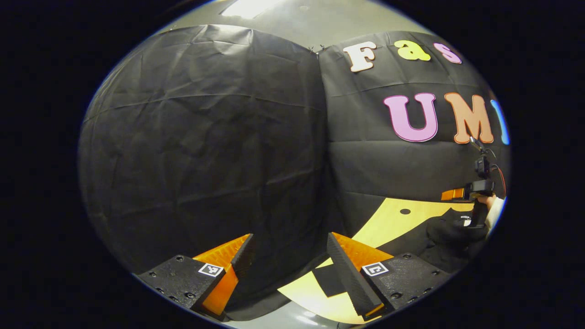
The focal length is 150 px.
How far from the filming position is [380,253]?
77 millimetres

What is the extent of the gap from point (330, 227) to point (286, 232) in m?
0.426

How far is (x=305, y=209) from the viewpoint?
2.359 feet

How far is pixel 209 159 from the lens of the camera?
0.394 meters

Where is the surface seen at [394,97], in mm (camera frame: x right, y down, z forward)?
(566, -430, 564)

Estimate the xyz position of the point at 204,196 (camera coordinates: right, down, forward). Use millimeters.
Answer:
(-270, 107, 377)

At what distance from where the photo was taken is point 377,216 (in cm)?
48.6

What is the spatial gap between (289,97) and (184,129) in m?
0.527

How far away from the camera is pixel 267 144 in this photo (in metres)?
0.560

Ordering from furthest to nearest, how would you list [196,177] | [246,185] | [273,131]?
[273,131]
[246,185]
[196,177]

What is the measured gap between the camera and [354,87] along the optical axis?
29.64 inches

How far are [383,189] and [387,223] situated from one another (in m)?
0.344

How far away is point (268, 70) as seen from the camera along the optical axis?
1.853ft

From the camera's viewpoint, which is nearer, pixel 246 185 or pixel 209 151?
pixel 209 151

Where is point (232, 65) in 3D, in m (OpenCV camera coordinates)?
(-0.248, -0.475, 0.419)

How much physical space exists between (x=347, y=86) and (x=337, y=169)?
2.191ft

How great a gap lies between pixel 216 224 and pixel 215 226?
0.46 inches

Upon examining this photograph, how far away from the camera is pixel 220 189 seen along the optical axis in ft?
1.373

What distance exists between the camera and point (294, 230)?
65.5cm

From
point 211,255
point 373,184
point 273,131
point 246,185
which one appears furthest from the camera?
point 373,184

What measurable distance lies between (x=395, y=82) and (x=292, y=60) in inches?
25.52

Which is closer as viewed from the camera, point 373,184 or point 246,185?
point 246,185

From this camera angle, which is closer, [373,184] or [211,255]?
[211,255]
